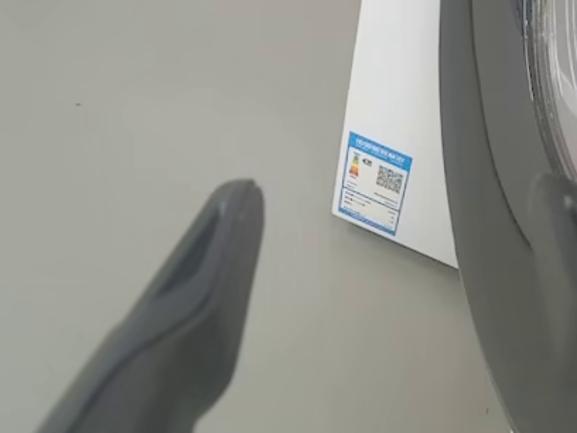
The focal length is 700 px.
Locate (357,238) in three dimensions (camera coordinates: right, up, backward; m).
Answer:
(0.073, -0.022, -0.734)

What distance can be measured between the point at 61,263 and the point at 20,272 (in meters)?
0.034

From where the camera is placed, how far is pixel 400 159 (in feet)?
2.048

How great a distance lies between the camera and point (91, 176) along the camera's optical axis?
2.539 feet

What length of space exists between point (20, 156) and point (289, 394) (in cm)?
39.7

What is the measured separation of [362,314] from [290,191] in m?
0.171

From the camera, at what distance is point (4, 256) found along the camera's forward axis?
691mm

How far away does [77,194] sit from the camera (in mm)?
752

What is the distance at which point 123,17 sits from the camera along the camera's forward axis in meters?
0.995

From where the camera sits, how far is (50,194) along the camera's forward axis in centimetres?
75.0

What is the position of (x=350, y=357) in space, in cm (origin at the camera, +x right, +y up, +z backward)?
(5.6, -12.2, -63.8)

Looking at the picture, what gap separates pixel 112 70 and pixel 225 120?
0.570 ft

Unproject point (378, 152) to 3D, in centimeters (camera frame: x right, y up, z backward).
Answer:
(8.3, 5.9, -63.3)

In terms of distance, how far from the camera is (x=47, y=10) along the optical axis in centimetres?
99.1

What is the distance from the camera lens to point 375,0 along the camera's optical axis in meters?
0.530

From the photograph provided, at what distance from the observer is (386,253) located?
2.371 ft
